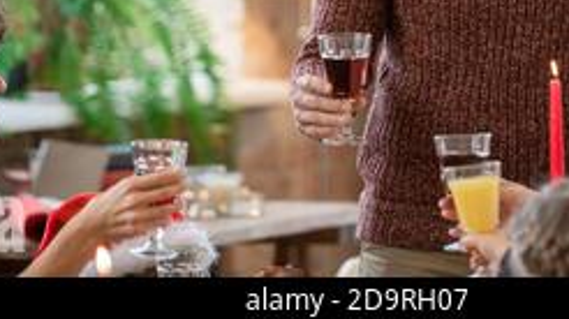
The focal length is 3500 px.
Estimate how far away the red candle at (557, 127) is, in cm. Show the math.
Endpoints: (556, 61), (556, 180)
Real span ≈ 12.1 cm
Span in the image = 180 − 61 = 119 px
Depth = focal length × real span ÷ span in the image = 3500 × 12.1 ÷ 119 = 355.9 cm
